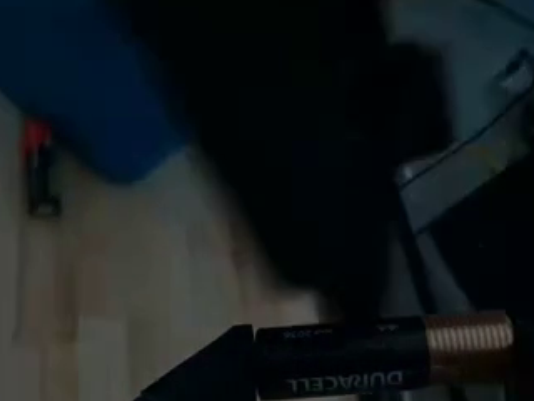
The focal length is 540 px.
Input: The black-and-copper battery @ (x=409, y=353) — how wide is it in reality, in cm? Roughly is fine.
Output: 1 centimeter
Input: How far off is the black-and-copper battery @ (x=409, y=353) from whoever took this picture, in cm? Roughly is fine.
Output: Approximately 9 centimeters.
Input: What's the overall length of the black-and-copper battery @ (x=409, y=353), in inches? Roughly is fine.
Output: About 2 inches.
